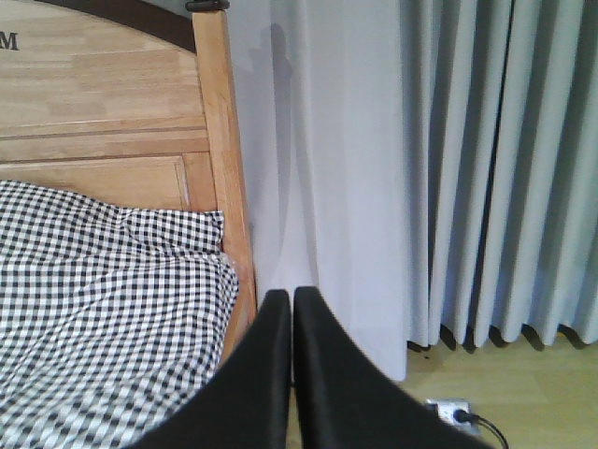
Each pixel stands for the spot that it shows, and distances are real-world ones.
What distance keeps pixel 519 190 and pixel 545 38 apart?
0.391m

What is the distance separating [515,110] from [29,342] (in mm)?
1171

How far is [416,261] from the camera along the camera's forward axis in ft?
4.322

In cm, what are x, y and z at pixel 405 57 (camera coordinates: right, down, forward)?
(27.8, -35.2, 111.6)

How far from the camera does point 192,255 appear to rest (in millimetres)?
1018

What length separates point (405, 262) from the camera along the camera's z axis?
3.931ft

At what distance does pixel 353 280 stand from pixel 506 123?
1.808 feet

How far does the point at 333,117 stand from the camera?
3.633 feet

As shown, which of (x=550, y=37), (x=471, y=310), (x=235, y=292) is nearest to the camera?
(x=235, y=292)

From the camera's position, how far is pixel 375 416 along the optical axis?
0.214 ft

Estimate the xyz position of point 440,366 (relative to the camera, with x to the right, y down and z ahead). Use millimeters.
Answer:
(454, 486, 1399)

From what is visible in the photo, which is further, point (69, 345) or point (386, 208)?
point (386, 208)

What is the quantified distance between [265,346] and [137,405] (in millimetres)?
604

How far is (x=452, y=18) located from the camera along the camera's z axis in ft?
3.670

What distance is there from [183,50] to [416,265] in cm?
84.1

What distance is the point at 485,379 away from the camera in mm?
1345

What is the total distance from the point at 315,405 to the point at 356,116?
1082mm

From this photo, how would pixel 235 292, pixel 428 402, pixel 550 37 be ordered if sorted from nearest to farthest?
pixel 235 292
pixel 550 37
pixel 428 402

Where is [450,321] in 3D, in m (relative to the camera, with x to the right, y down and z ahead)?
(0.502, 0.364, 1.446)

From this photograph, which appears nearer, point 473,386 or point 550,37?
point 550,37

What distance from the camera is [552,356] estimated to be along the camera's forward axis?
4.620 ft

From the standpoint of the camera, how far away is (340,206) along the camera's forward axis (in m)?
1.158

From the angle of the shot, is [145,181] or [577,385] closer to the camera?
[145,181]
